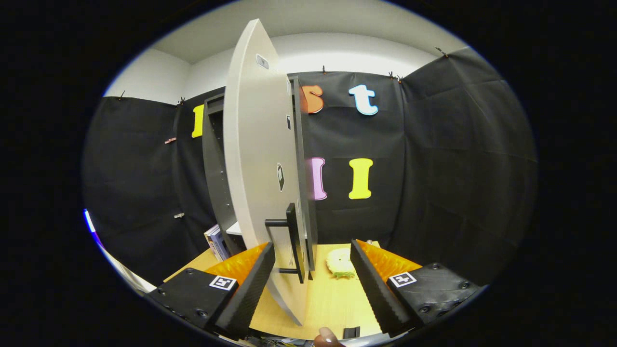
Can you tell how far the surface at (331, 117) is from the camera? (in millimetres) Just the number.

899

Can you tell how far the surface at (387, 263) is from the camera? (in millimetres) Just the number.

94

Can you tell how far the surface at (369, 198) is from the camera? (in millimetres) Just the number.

997

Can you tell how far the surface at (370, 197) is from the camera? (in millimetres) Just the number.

995

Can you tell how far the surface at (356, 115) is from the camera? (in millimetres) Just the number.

897

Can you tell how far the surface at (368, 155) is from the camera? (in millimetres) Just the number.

944

